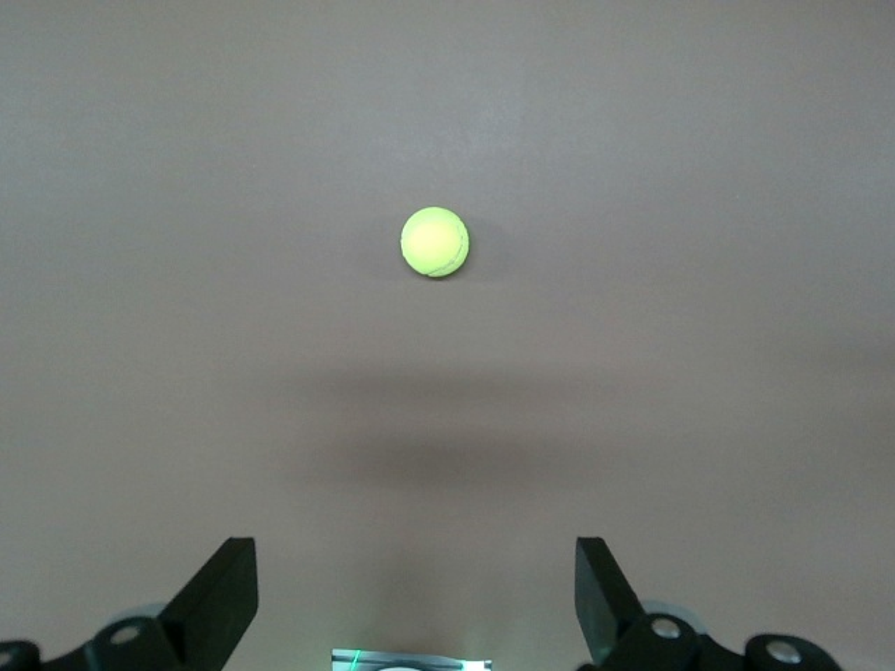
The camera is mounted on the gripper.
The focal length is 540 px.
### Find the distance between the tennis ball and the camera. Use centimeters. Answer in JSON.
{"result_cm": 50.9}

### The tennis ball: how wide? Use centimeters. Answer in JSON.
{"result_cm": 6.4}

